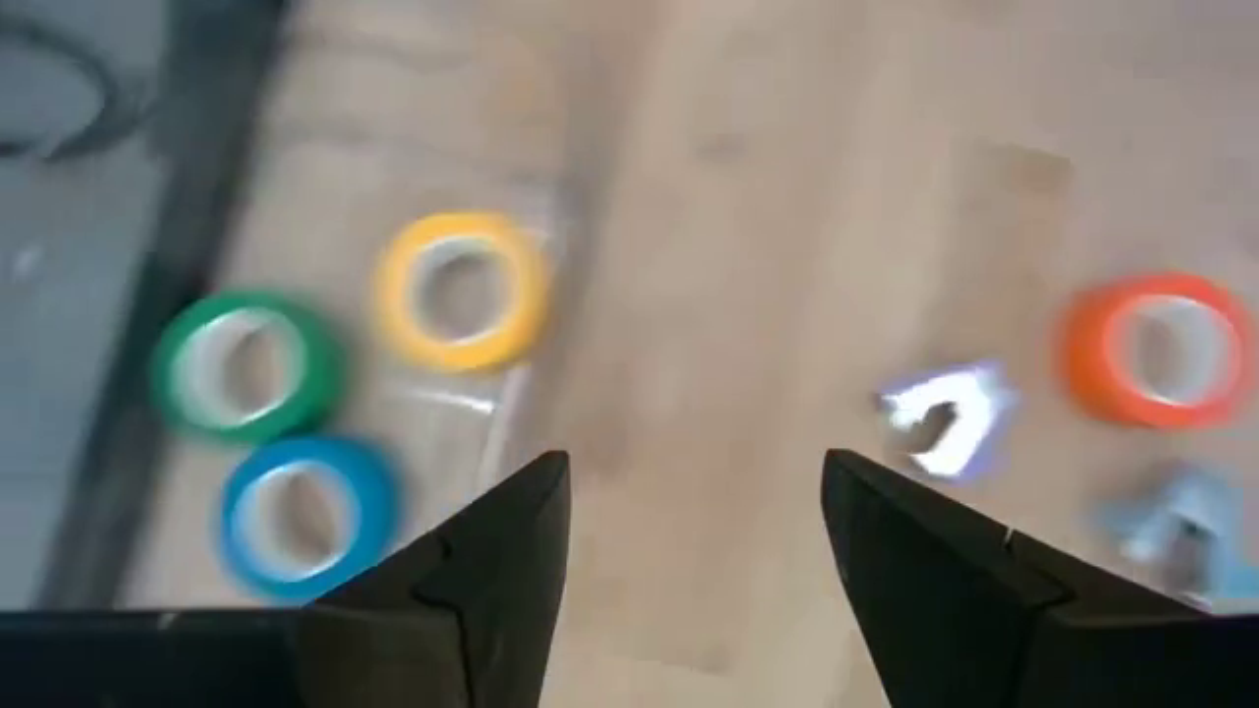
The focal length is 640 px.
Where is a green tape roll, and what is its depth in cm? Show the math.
Location: (229, 315)
Opposite edges: (248, 292), (248, 441)
Size in the image = 441 - 292 = 149 px
Real size ~ 5.8 cm
Depth = focal length * real size / size in the image = 640 * 5.8 / 149 = 24.9 cm
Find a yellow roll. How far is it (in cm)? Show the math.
Location: (457, 233)
Opposite edges: (374, 292), (545, 292)
Size in the image = 545 - 374 = 171 px
Real size ~ 6.6 cm
Depth = focal length * real size / size in the image = 640 * 6.6 / 171 = 24.7 cm
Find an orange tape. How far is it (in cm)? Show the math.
Location: (1177, 297)
Opposite edges: (1156, 274), (1156, 425)
Size in the image = 425 - 274 = 151 px
Real size ~ 5.9 cm
Depth = focal length * real size / size in the image = 640 * 5.9 / 151 = 25.0 cm
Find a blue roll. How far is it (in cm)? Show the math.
Location: (339, 461)
Opposite edges: (221, 520), (398, 520)
Size in the image = 398 - 221 = 177 px
Real size ~ 6.3 cm
Depth = focal length * real size / size in the image = 640 * 6.3 / 177 = 22.8 cm
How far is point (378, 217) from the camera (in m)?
0.272
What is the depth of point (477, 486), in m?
0.264
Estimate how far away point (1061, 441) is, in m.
0.265
